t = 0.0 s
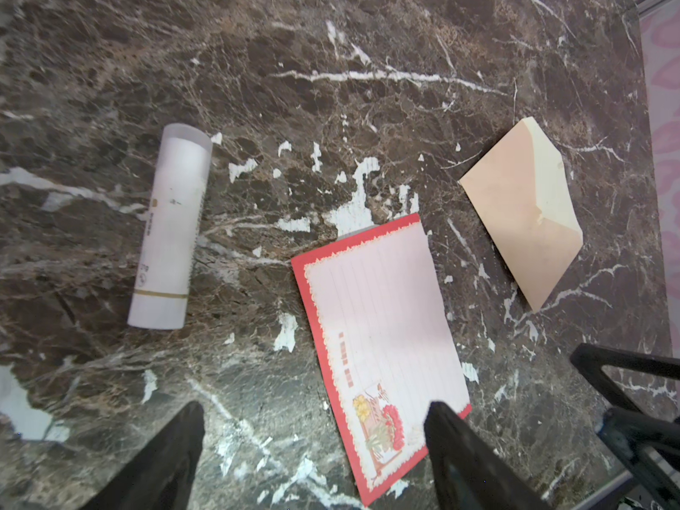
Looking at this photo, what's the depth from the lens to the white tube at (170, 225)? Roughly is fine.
The white tube at (170, 225) sits 13 centimeters from the camera.
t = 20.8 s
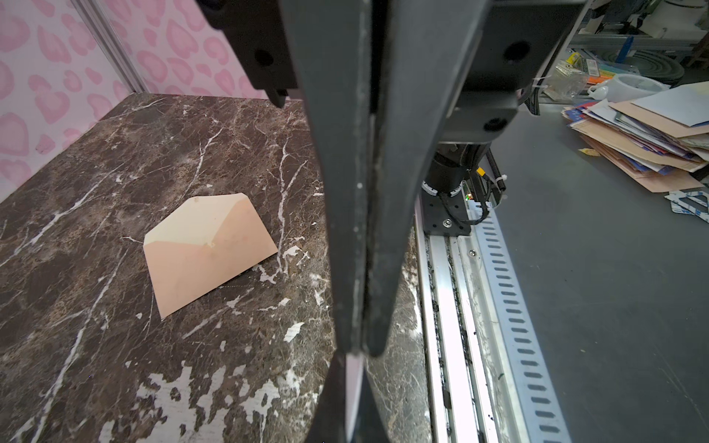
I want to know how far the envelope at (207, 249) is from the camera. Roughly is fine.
Relative to the camera, the envelope at (207, 249) sits at a depth of 35 centimeters.
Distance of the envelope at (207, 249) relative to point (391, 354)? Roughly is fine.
distance from point (391, 354) to the envelope at (207, 249) is roughly 28 centimeters
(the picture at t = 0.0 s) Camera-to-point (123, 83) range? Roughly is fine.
Point (123, 83) appears at a camera distance of 15 centimeters.
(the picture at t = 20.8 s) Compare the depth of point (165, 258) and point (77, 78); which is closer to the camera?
Comparing point (165, 258) and point (77, 78), the smaller distance from the camera belongs to point (165, 258).
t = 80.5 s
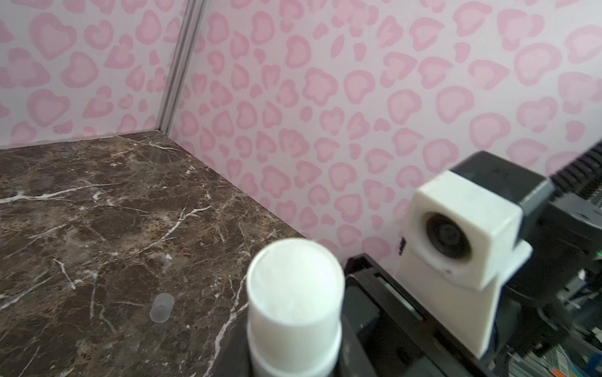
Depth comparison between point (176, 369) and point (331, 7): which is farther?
Of point (176, 369) and point (331, 7), the more remote from the camera is point (331, 7).
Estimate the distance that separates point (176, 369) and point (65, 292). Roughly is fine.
In the real scene, point (176, 369) and point (65, 292) are separated by 16 centimeters, point to point.
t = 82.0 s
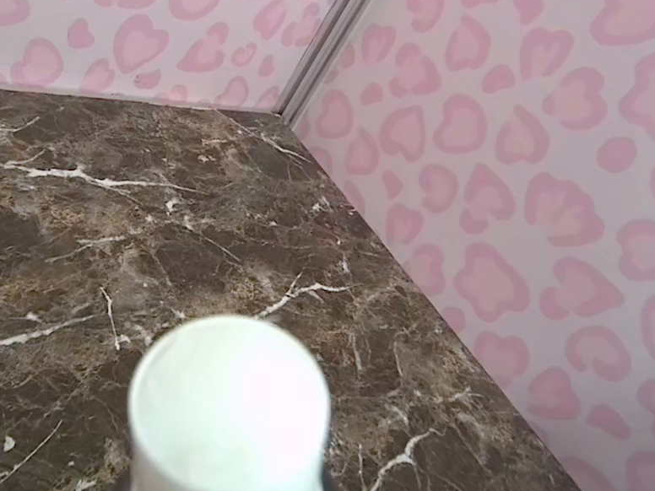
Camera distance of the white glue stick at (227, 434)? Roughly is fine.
From where the picture was taken, the white glue stick at (227, 434) is about 6 centimeters away.
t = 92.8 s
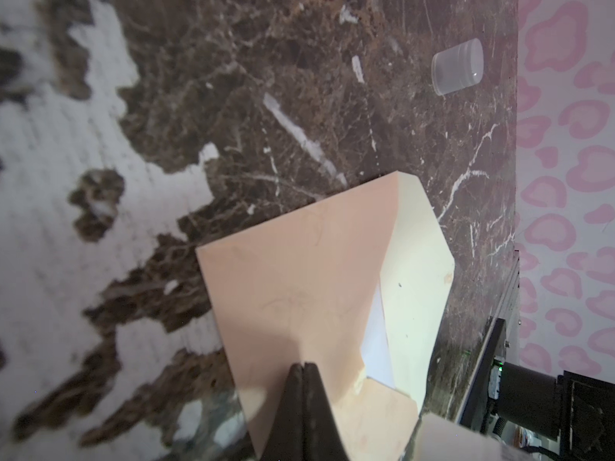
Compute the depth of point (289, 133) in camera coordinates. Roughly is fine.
Relative to the camera, point (289, 133) sits at a depth of 9 centimeters.
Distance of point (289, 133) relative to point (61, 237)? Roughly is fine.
From point (61, 237) to point (289, 133) it is 7 centimeters.
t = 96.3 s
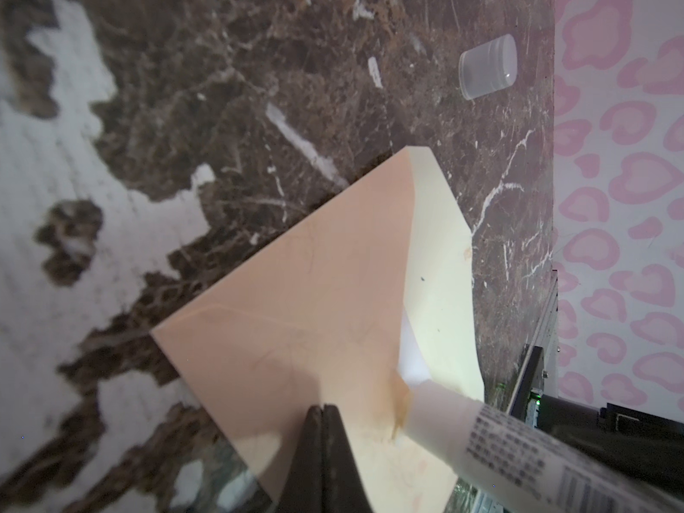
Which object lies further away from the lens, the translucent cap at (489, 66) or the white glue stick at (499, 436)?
Given the translucent cap at (489, 66) and the white glue stick at (499, 436), the farther one from the lens is the translucent cap.
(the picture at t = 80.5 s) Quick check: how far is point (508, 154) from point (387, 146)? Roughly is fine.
The vector from point (508, 154) to point (387, 146) has a length of 24 centimeters.
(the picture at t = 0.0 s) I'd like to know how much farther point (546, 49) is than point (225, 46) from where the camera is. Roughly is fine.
Subtracting the depth of point (225, 46) from that of point (546, 49) gives 21 centimeters.
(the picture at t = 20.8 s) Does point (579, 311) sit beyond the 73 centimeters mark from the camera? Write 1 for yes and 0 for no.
0
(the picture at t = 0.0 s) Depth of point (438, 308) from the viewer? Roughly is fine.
Point (438, 308) lies at roughly 26 centimeters from the camera.
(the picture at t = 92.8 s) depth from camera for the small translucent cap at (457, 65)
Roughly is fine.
The small translucent cap at (457, 65) appears at a camera distance of 17 centimeters.
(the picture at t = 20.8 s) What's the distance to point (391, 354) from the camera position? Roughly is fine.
Point (391, 354) lies at roughly 29 centimeters from the camera.
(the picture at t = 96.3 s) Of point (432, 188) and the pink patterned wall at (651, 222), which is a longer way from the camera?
Of point (432, 188) and the pink patterned wall at (651, 222), the more distant from the viewpoint is the pink patterned wall at (651, 222).
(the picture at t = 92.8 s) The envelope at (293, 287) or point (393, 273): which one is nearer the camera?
Of the envelope at (293, 287) and point (393, 273), the camera is closer to the envelope at (293, 287).
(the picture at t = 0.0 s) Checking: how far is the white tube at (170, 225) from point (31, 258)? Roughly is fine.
The actual distance between the white tube at (170, 225) and point (31, 258) is close to 7 centimeters.
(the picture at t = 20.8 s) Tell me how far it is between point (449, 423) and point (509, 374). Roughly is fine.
The estimated distance from point (509, 374) to point (449, 423) is 9 centimeters.
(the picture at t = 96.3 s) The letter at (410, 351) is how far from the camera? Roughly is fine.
Seen from the camera, the letter at (410, 351) lies at a depth of 14 centimeters.
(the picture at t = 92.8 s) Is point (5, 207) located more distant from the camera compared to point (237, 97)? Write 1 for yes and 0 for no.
0
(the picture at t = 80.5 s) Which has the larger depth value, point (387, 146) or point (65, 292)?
In terms of distance to the camera, between point (387, 146) and point (65, 292) the larger belongs to point (387, 146).
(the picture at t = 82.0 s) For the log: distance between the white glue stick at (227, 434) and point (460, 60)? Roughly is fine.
Measured in 3D, the distance from the white glue stick at (227, 434) to point (460, 60) is 74 centimeters.
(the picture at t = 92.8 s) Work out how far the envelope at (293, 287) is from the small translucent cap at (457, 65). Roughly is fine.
The Euclidean distance from the envelope at (293, 287) to the small translucent cap at (457, 65) measures 17 centimeters.
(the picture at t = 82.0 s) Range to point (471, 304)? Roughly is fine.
The z-distance from the camera to point (471, 304) is 77 centimeters.
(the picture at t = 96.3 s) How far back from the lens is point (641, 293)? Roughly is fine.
Judging by eye, point (641, 293) is 52 centimeters from the camera.
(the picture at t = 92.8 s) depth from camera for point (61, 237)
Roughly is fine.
The photo places point (61, 237) at a depth of 5 centimeters.
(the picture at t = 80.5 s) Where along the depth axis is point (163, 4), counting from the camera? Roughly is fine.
Point (163, 4) is at a depth of 62 centimeters.
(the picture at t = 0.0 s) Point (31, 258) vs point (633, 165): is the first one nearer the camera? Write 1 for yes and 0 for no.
1
